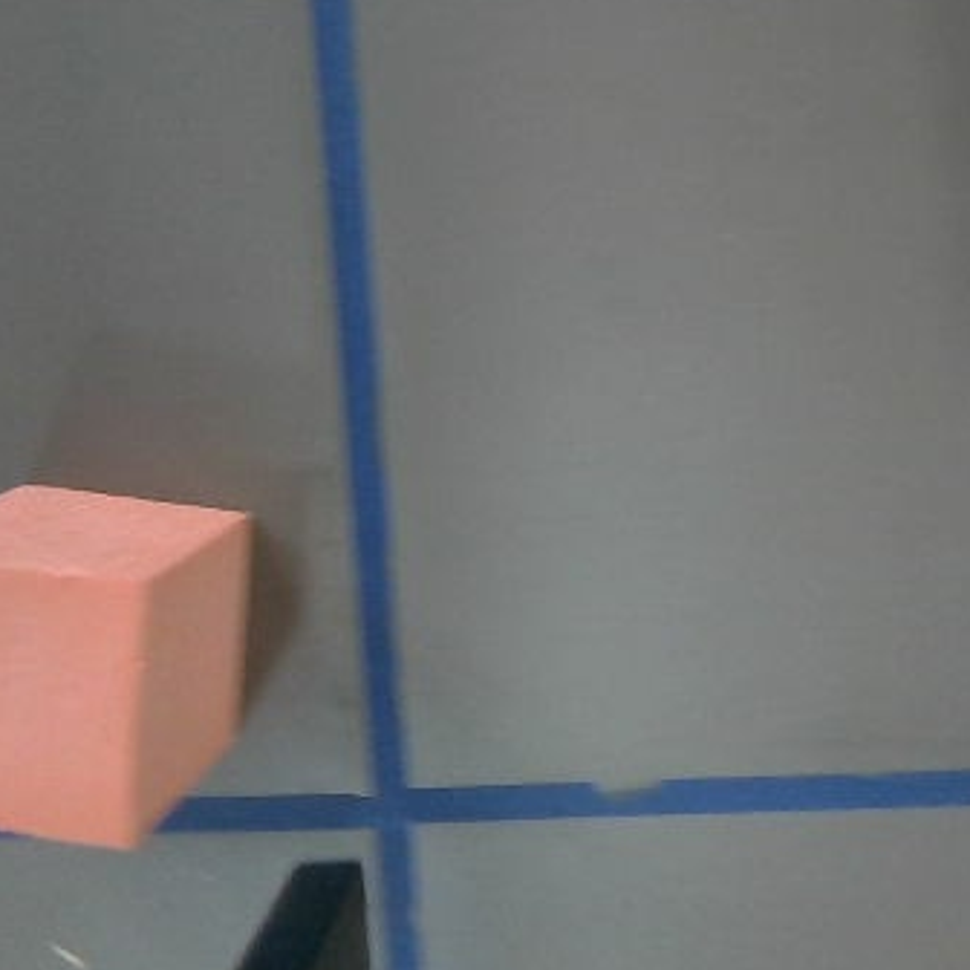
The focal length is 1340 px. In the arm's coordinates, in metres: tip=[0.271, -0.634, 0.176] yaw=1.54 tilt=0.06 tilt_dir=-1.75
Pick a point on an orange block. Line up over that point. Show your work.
Orange block: pixel (62, 627)
Spot straight below the gripper: (760, 562)
Offset right in the image ≈ -0.148 m
Offset up in the image ≈ 0.000 m
Image right, in the arm's axes = (cos(yaw), sin(yaw)) = (cos(1.54), sin(1.54)) = (0.031, 1.000)
Image up, in the arm's axes = (-sin(yaw), cos(yaw)) = (-1.000, 0.031)
Move = offset right × image right + offset up × image up = -0.148 × (0.031, 1.000) + 0.000 × (-1.000, 0.031) = (-0.005, -0.148) m
Target = tip + move = (0.271, -0.634) + (-0.005, -0.148) = (0.266, -0.782) m
Distance to move = √((-0.005)² + (-0.148)²) = 0.148 m
Lined up already (within 0.02 m)? 0.148 ≥ 0.02, so no
